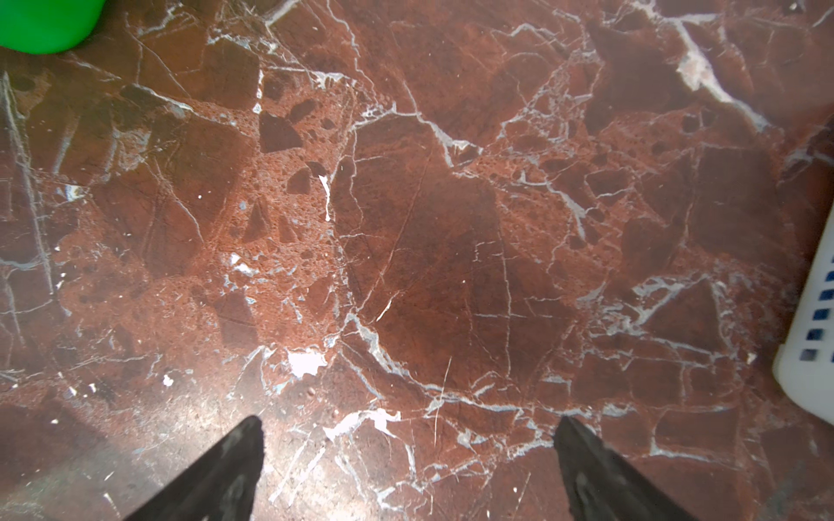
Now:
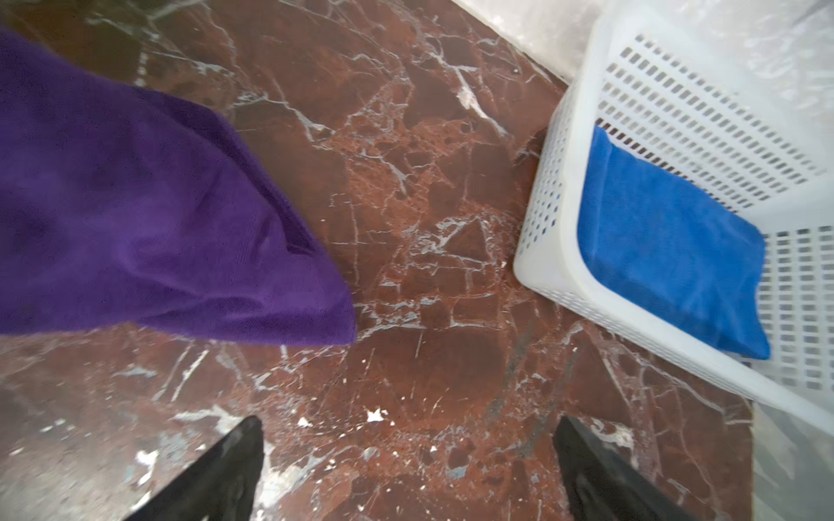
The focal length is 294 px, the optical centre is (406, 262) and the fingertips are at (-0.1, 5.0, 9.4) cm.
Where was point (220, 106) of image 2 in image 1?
[341, 128]
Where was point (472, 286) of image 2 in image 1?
[692, 393]
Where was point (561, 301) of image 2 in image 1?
out of view
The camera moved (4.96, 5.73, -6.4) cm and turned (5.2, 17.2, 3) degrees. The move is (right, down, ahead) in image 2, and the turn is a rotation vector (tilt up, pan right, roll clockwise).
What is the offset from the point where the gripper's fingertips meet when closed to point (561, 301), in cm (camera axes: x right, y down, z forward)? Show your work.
Match in image 1: out of view, so can't triangulate
Depth by eye ~ 26.0 cm
Right of the camera ~ 13.8 cm
Down from the camera ~ 3.3 cm
From the fingertips = (right, down, depth) - fingertips = (13.8, 3.3, 26.0) - (-0.1, 5.0, 9.4) = (13.9, -1.7, 16.6) cm
Between the fingers? no
